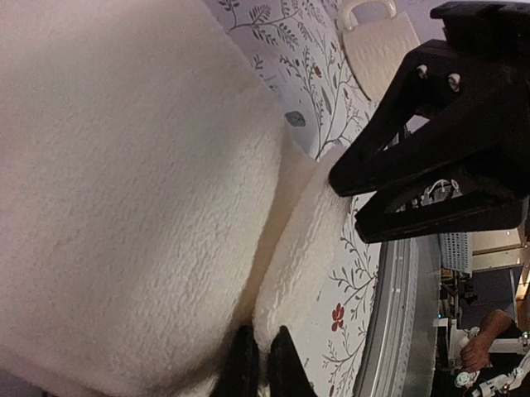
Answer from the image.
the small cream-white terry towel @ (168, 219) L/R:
left
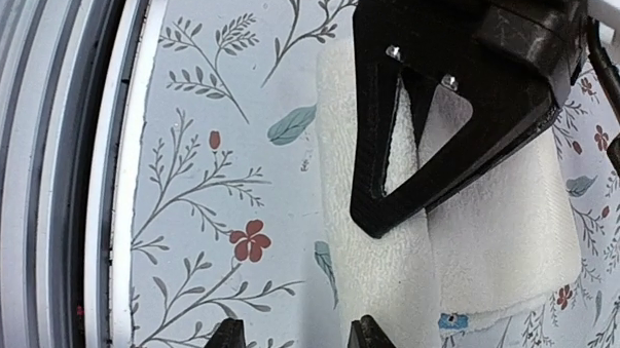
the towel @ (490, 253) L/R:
right
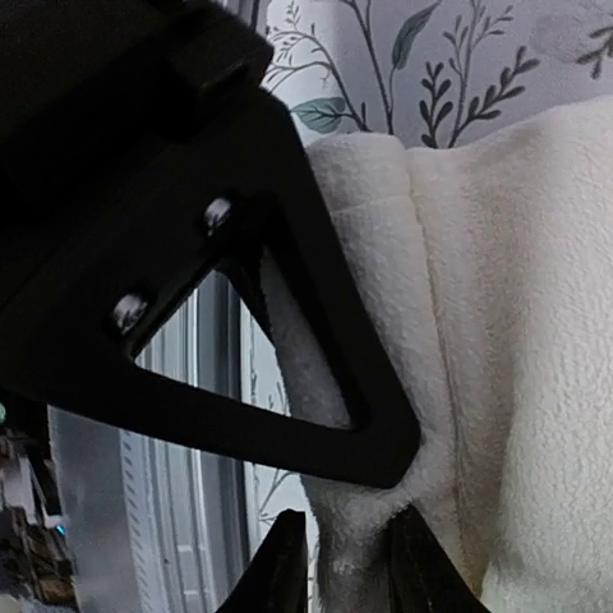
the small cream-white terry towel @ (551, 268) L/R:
right
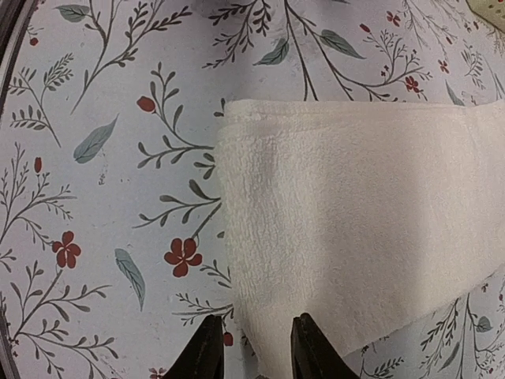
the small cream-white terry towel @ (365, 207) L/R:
right
